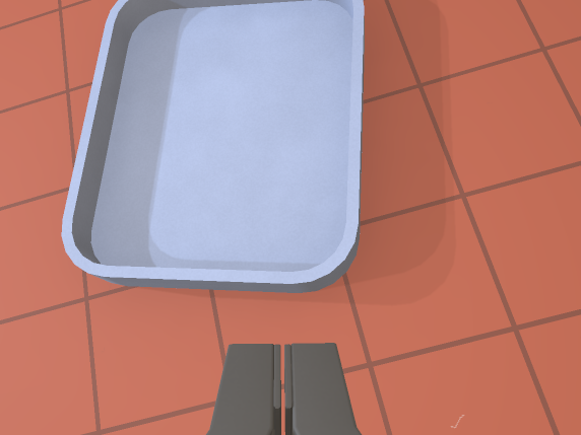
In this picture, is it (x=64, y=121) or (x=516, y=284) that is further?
(x=64, y=121)

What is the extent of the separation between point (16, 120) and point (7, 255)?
6.1 cm

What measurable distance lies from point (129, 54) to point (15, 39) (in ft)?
0.203

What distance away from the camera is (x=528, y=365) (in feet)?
0.505

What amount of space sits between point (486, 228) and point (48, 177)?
6.62 inches

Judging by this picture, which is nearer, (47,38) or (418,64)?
(418,64)

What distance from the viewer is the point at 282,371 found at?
0.164 metres

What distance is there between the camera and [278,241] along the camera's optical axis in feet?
0.577

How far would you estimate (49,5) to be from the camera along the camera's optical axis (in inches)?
9.22

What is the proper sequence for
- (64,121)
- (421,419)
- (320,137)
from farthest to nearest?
(64,121)
(320,137)
(421,419)

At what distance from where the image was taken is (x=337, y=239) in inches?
6.80

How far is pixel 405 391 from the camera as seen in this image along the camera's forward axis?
0.514 ft

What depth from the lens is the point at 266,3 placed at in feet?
0.691

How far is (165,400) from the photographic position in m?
0.167

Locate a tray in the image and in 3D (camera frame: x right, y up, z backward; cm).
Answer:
[223,137], at (-2.6, 3.1, -19.3)

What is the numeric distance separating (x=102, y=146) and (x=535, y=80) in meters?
0.164

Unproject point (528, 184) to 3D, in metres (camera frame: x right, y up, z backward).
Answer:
(0.081, 0.011, -0.172)

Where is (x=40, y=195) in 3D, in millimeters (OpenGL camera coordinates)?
(-101, 9, -201)
